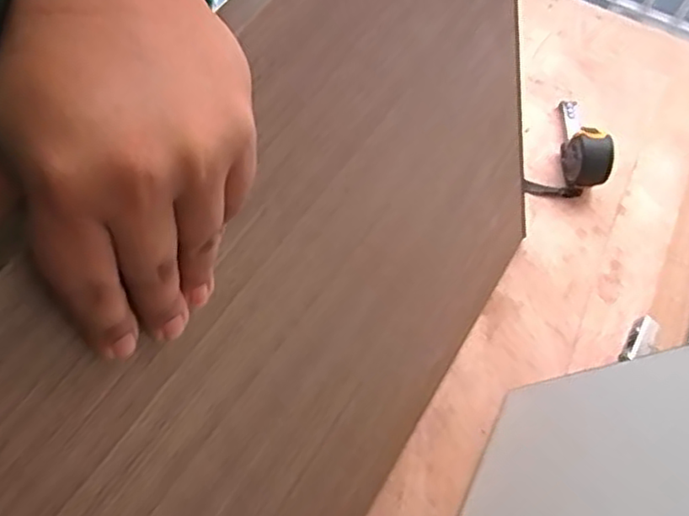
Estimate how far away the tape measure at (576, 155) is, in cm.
75.1
